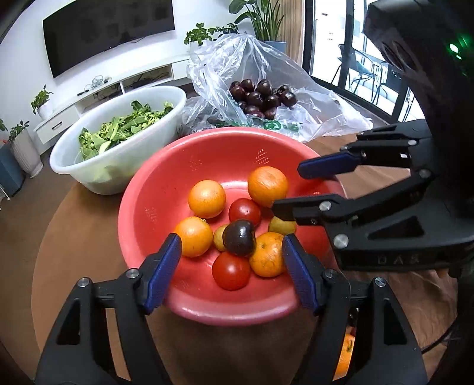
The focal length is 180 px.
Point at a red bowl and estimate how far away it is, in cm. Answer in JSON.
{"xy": [224, 155], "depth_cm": 21.2}
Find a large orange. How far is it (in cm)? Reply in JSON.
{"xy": [267, 182], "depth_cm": 16.0}
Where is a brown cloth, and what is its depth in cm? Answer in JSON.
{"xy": [79, 245], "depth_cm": 16.8}
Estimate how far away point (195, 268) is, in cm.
15.2
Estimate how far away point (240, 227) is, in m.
0.136
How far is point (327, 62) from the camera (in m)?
1.774
